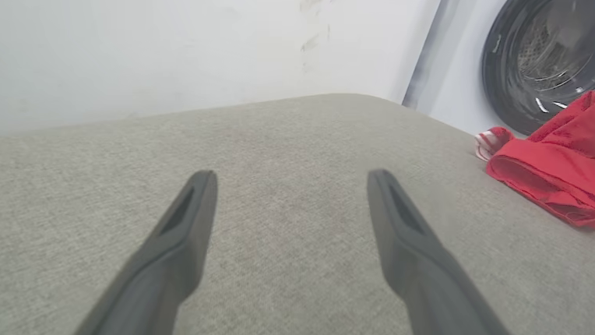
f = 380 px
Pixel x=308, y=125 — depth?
38.1 cm
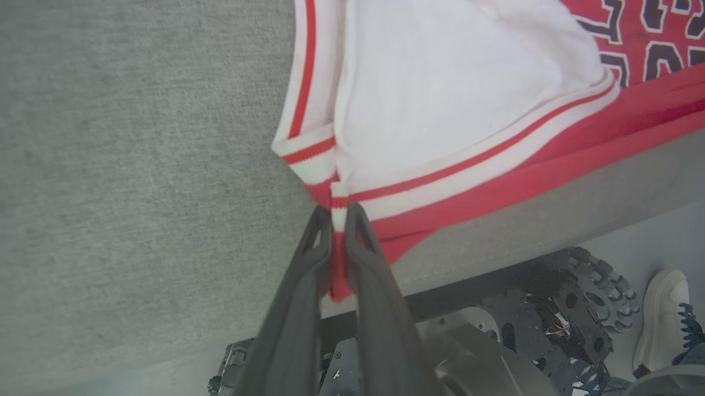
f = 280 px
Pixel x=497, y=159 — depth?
14.9 cm
